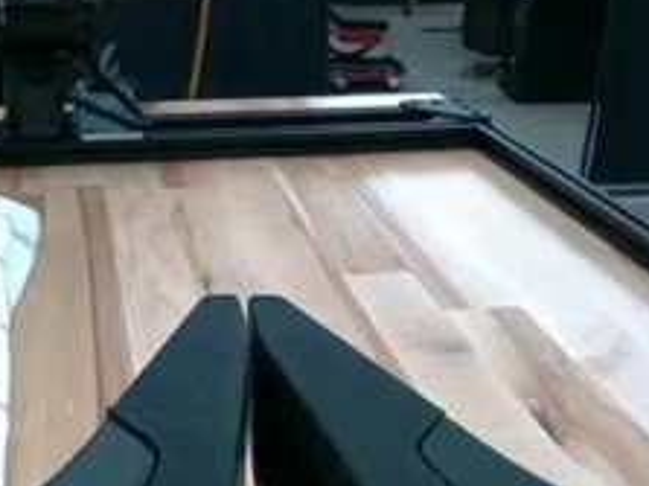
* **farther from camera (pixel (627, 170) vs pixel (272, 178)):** pixel (627, 170)
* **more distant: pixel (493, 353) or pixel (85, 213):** pixel (85, 213)
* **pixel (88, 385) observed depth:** 44.6 cm
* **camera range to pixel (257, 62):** 230.7 cm
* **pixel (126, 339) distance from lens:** 49.1 cm
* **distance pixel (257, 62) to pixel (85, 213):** 171.5 cm
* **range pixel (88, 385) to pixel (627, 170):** 287.3 cm
